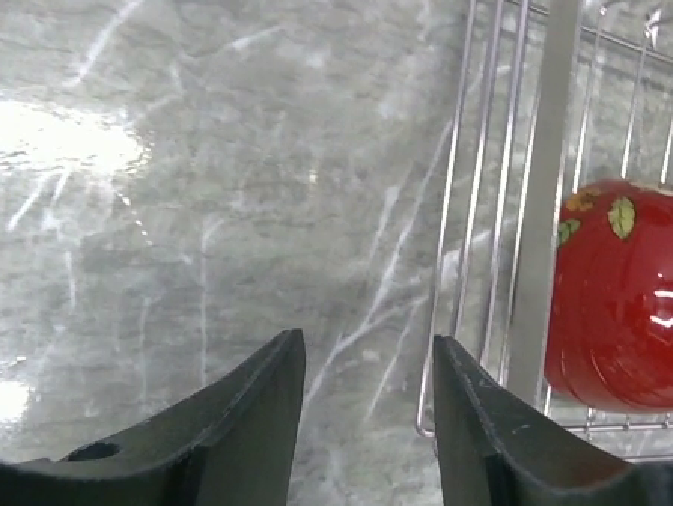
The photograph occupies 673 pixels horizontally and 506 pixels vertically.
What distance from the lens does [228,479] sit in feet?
0.277

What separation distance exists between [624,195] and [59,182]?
0.739 feet

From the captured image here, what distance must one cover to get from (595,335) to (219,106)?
7.01 inches

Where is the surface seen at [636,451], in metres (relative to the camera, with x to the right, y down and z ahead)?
(0.180, 0.119, 0.334)

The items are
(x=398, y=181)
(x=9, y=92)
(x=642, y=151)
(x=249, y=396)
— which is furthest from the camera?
(x=642, y=151)

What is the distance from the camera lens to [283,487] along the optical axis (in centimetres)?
12.4

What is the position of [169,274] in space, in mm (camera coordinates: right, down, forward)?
(-65, 9, 236)

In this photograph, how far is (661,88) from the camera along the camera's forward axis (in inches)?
12.78

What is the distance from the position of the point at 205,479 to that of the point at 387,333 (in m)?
0.201

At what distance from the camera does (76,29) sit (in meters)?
0.221

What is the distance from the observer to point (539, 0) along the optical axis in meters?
0.291

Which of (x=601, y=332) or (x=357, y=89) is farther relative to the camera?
(x=357, y=89)

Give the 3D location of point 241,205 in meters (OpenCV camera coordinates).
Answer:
(-0.038, -0.019, 0.245)

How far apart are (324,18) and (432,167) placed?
8.0 cm

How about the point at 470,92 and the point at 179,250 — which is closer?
the point at 179,250

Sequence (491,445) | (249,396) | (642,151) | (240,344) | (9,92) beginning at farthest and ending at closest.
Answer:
(642,151), (240,344), (9,92), (249,396), (491,445)

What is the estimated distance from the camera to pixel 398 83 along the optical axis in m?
0.266

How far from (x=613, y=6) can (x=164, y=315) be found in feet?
0.909

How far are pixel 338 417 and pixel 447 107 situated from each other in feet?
0.499

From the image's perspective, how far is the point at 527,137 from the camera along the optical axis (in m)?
0.293

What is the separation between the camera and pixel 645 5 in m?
0.316

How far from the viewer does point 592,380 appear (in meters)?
0.244

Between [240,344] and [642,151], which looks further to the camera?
[642,151]
